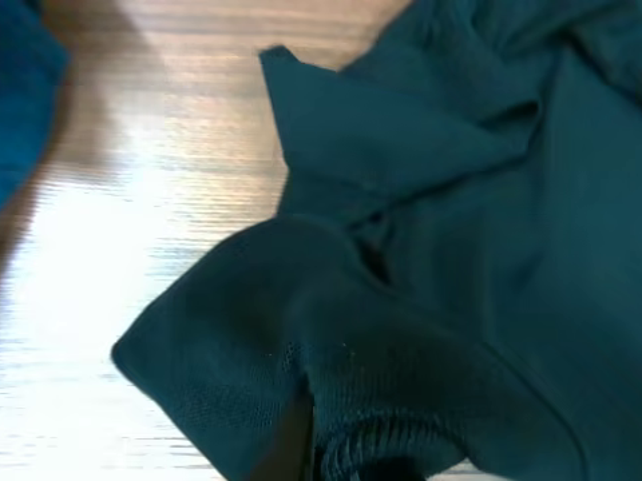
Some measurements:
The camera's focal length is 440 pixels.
(1) what depth is the spot at pixel (474, 118) at
Solution: about 28.6 centimeters
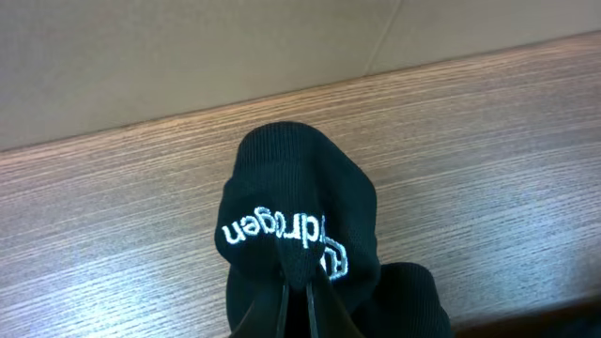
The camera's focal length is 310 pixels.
(2) what depth is the spot at pixel (533, 312) at
Solution: about 21.6 centimeters
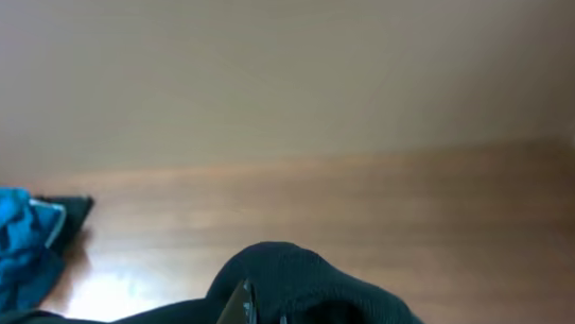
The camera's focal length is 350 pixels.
(3) what depth is the spot at pixel (431, 45) at
Solution: about 60.2 centimeters
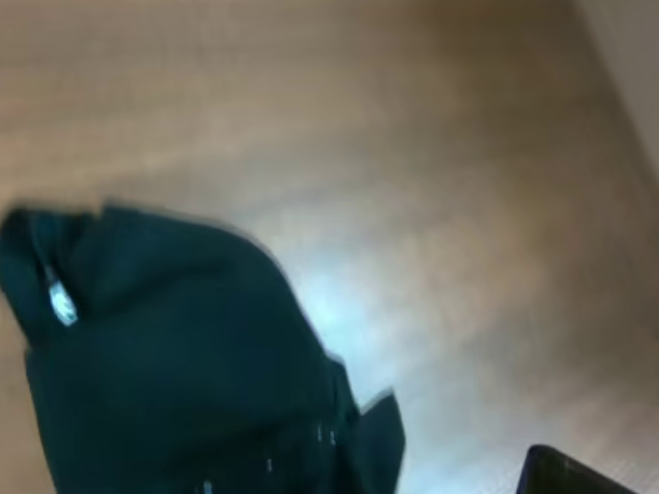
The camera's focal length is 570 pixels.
(4) what depth is the spot at pixel (524, 303) at
Solution: about 55.8 centimeters
